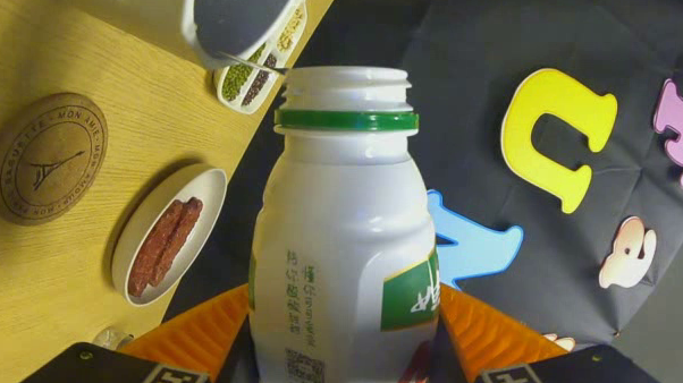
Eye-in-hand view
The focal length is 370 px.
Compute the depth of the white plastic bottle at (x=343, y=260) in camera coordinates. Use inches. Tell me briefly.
Close to 3.5 inches.
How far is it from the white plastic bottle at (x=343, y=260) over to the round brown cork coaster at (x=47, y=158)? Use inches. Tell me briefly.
I get 7.7 inches.
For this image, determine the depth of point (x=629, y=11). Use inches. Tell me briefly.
Looks like 26.7 inches.
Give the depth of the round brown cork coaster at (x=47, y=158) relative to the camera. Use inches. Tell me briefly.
The round brown cork coaster at (x=47, y=158) sits about 6.7 inches away.
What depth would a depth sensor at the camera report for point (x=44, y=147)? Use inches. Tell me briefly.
Point (x=44, y=147) sits about 6.4 inches away.
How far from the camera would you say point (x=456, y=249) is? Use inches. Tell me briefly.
About 30.8 inches.
